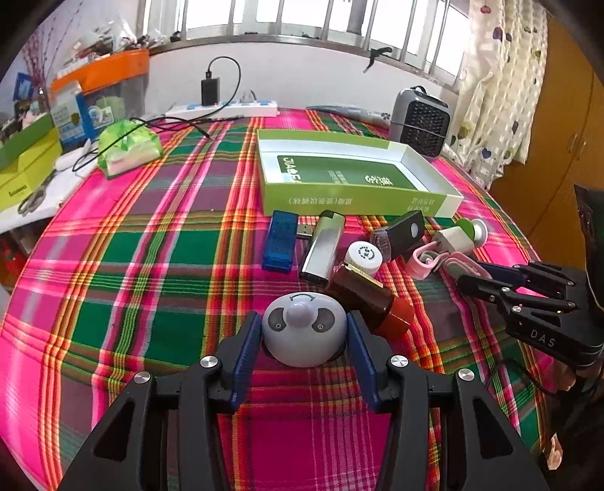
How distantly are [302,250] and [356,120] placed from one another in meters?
0.490

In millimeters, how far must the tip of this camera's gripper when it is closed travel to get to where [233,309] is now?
45

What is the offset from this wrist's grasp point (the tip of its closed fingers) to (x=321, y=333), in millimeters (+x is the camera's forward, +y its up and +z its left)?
(-25, -1, -10)

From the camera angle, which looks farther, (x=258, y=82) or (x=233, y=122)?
(x=258, y=82)

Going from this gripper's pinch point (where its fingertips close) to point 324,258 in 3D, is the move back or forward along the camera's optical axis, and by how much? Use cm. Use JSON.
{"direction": "forward", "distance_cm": 3.9}

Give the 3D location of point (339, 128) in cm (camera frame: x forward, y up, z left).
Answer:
(43.7, 27.4, -8.1)

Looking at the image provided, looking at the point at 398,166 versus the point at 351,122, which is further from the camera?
the point at 351,122

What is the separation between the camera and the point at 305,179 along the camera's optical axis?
0.834ft

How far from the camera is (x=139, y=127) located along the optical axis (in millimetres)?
240

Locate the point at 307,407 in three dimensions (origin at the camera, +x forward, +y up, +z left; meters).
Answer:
(0.107, -0.081, -0.004)

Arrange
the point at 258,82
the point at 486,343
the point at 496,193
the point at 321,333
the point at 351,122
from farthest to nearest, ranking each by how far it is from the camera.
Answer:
the point at 496,193
the point at 258,82
the point at 351,122
the point at 486,343
the point at 321,333

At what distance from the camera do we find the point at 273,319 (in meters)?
0.112

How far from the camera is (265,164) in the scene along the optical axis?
0.270 metres

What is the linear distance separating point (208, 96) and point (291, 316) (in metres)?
0.509

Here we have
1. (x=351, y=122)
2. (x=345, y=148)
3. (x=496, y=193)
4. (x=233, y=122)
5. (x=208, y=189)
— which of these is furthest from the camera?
(x=496, y=193)

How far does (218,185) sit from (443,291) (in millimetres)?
244

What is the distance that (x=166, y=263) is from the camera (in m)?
0.158

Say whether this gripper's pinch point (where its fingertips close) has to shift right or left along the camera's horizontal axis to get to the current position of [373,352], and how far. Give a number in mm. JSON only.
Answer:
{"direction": "right", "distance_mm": 28}

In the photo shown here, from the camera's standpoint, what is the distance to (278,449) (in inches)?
3.51

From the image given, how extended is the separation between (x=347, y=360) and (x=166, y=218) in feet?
0.633

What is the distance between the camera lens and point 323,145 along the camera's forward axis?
0.302 m

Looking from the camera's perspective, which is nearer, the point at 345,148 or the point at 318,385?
the point at 318,385

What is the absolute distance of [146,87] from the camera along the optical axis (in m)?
0.439

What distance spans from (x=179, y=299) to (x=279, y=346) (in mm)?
80

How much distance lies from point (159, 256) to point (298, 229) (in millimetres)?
116

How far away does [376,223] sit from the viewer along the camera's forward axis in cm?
22.0

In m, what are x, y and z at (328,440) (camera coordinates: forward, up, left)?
(0.095, -0.097, -0.015)
